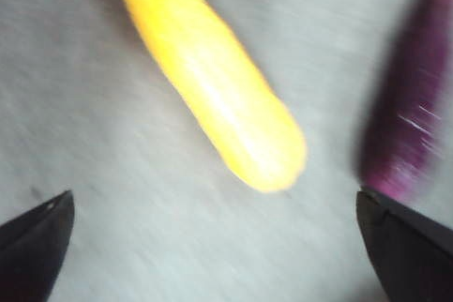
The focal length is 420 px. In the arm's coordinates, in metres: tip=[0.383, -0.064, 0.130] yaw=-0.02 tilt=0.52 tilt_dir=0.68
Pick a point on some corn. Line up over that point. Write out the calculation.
Corn: at (211, 76)
Where the gripper would land: (135, 160)
Offset right in the image ≈ 0.030 m
Offset up in the image ≈ 0.045 m
Image right, in the arm's axes = (cos(yaw), sin(yaw)) = (cos(-0.02), sin(-0.02)) = (1.000, -0.020)
Image up, in the arm's axes = (-sin(yaw), cos(yaw)) = (0.020, 1.000)
Move = offset right × image right + offset up × image up = 0.030 × (1.000, -0.020) + 0.045 × (0.020, 1.000) = (0.031, 0.044) m
New position = tip + move = (0.383, -0.064) + (0.031, 0.044) = (0.414, -0.020) m
Distance to move = √(0.031² + 0.044²) = 0.054 m
Lined up to begin with (within 0.02 m)? 0.054 ≥ 0.02, so no
